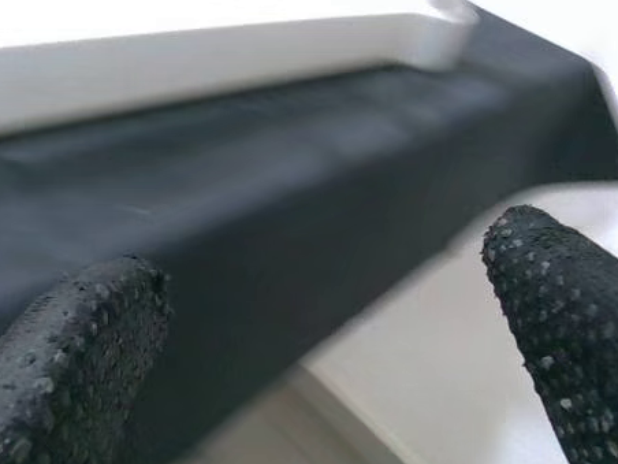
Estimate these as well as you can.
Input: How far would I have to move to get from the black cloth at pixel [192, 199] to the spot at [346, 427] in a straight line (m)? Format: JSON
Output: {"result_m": 0.768}
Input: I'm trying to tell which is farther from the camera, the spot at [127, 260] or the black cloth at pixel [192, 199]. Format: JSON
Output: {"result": "black cloth at pixel [192, 199]"}
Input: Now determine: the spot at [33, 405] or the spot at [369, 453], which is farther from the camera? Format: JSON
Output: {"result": "spot at [369, 453]"}
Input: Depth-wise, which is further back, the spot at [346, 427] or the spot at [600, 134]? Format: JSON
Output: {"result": "spot at [346, 427]"}
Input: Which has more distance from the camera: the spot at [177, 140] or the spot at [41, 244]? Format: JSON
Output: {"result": "spot at [177, 140]"}
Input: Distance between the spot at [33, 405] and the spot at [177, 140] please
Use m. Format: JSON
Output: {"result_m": 0.195}
